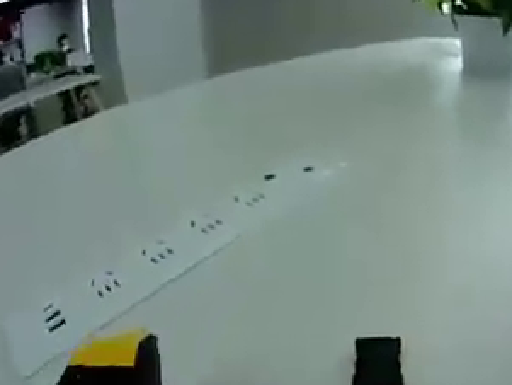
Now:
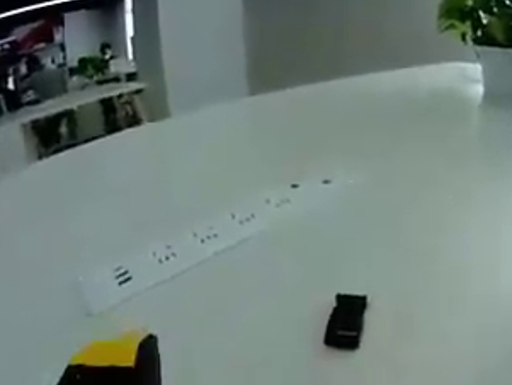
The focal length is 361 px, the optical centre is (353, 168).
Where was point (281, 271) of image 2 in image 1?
[264, 303]
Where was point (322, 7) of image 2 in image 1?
out of view
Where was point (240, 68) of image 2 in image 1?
[199, 53]
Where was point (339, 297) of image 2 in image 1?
[355, 342]
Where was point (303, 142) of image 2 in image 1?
[273, 124]
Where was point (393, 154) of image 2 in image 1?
[382, 133]
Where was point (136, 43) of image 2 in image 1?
[93, 34]
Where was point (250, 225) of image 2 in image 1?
[216, 235]
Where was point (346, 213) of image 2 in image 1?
[339, 211]
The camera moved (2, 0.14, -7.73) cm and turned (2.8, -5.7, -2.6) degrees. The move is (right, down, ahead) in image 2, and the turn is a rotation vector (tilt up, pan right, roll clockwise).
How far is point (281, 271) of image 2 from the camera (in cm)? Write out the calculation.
In image 1: (264, 303)
Lens distortion: too large to triangulate
Depth by eye ≈ 25.1 cm
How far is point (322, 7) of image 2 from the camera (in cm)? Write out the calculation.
In image 1: out of view, so can't triangulate
Depth by eye ≈ 288.6 cm
